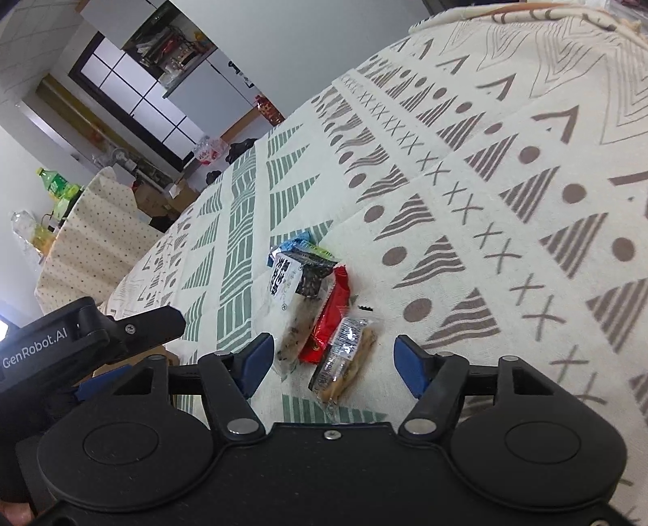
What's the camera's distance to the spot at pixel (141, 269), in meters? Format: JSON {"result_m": 0.582}
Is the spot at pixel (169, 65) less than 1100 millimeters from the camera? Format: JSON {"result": false}
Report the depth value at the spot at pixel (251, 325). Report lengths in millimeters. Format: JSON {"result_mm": 241}
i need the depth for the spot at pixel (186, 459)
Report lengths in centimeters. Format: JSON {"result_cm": 4.3}
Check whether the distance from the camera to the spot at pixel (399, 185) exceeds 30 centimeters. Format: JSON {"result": false}
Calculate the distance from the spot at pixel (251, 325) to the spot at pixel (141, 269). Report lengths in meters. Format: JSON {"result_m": 0.499}
